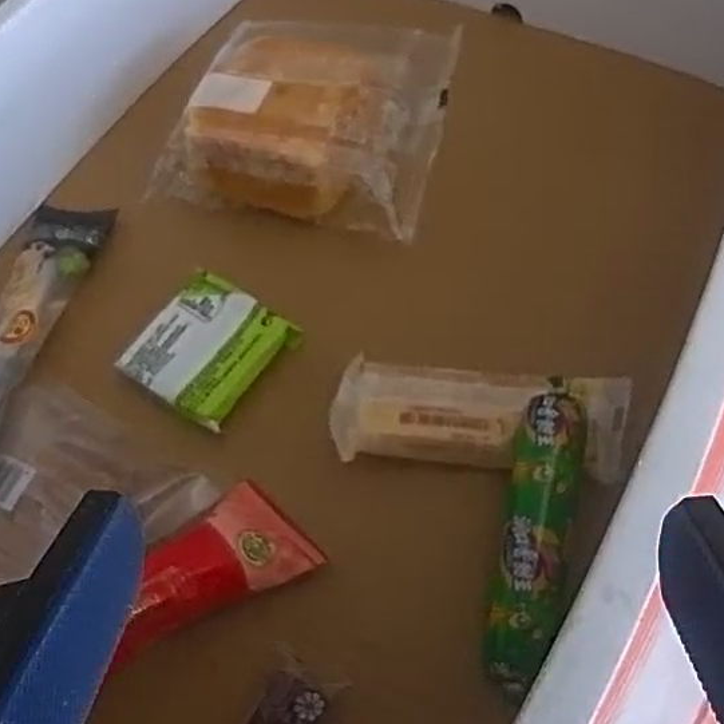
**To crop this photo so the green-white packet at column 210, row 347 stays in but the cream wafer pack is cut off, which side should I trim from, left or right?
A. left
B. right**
B

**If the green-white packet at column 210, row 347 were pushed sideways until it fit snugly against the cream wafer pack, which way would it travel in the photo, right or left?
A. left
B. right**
B

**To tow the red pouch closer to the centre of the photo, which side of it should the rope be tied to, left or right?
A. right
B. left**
A

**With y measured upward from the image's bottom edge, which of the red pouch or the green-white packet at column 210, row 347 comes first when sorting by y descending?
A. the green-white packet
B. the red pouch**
A

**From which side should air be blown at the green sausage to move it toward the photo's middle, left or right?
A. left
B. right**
B

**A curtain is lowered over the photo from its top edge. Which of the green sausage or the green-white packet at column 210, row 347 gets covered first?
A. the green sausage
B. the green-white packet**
B

